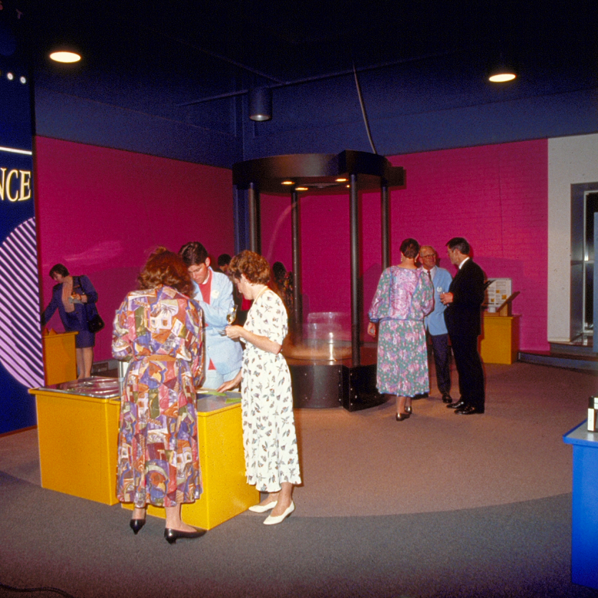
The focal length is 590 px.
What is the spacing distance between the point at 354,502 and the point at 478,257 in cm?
617

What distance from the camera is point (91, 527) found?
10.4 feet

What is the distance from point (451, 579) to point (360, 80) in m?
8.44

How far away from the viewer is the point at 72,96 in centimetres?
756

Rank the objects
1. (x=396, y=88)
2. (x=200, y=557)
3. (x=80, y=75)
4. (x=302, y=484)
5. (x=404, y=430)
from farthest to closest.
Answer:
(x=396, y=88)
(x=80, y=75)
(x=404, y=430)
(x=302, y=484)
(x=200, y=557)

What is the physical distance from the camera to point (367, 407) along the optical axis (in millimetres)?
5797

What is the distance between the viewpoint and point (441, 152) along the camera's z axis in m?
9.02

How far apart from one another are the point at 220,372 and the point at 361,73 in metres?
7.13

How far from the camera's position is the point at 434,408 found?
571 cm

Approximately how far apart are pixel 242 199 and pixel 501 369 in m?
5.40

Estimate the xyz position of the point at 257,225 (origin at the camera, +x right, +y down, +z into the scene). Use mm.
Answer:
(-441, -796, 6312)

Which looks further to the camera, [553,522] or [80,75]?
[80,75]

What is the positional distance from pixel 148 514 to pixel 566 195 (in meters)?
7.12

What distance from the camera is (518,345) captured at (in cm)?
857

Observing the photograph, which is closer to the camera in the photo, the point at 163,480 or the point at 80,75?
the point at 163,480

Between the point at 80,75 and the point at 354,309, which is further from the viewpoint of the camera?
the point at 80,75

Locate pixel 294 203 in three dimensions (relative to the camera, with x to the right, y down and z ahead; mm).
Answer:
(-66, -1270, 7809)

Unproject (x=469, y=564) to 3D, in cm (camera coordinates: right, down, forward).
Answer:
(78, 122, 270)

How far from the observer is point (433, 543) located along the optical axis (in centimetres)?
290

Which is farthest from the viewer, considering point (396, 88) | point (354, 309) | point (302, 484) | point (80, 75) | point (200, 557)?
point (396, 88)

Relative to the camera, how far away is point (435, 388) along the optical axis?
666cm

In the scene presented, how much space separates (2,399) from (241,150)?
6.94 m

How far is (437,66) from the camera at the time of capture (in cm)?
886
